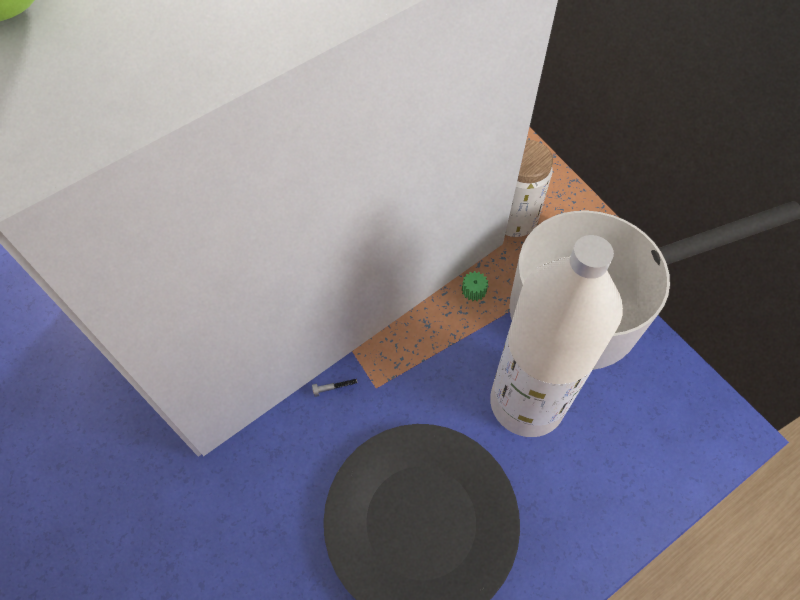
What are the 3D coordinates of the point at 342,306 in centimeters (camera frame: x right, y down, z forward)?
(-6.2, 0.7, 70.2)

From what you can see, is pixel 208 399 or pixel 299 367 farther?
pixel 299 367

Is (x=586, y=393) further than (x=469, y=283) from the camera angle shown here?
No

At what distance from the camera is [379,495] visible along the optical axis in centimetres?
71.1

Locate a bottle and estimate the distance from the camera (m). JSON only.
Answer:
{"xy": [556, 338], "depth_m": 0.545}

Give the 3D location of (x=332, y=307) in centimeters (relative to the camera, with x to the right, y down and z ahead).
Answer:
(-7.1, 0.8, 68.9)

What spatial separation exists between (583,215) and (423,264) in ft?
0.676

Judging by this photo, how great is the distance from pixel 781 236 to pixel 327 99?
2.597ft

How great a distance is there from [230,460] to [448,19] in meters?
0.514

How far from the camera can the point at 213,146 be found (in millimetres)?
425

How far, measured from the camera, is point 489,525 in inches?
27.13

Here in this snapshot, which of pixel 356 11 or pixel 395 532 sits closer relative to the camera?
pixel 356 11

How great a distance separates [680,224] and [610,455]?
1.814 ft

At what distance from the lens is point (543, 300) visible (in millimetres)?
542

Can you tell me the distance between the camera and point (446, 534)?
690 millimetres

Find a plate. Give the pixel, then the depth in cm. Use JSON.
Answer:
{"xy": [421, 518], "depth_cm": 69.8}

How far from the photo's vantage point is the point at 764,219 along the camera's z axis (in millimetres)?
752

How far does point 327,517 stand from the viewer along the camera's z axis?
0.684m

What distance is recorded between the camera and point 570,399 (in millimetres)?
664
